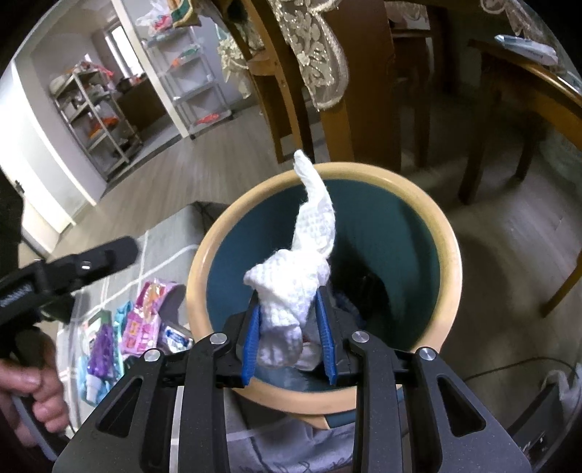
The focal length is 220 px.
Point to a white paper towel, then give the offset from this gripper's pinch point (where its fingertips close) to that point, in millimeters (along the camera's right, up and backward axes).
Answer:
(291, 287), offset (-1, 14, 26)

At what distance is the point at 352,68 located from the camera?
0.633 feet

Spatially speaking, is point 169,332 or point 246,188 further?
point 246,188

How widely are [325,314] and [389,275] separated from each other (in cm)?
26.3

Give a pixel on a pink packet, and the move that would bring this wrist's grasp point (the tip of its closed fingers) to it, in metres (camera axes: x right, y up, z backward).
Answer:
[142,328], offset (-0.175, -0.065, -0.075)

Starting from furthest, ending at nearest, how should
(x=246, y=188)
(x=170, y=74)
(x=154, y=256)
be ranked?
(x=170, y=74), (x=246, y=188), (x=154, y=256)

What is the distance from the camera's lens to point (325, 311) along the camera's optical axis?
0.096 m

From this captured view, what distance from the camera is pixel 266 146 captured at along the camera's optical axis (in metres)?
0.919

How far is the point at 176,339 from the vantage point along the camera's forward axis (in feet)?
0.656

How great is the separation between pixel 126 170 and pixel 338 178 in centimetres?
221.0

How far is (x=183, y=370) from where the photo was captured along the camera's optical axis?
64 mm

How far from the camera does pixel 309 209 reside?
0.443ft

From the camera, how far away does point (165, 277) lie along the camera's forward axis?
0.275 m

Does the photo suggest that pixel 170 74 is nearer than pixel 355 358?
No

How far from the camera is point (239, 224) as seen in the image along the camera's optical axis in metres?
0.266

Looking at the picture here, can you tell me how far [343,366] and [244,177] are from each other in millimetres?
816

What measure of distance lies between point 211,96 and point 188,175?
0.746m

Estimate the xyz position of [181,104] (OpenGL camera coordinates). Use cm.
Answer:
(-79.6, 98.0, -125.3)

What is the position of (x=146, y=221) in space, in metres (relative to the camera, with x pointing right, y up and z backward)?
(-0.664, 0.090, -0.869)
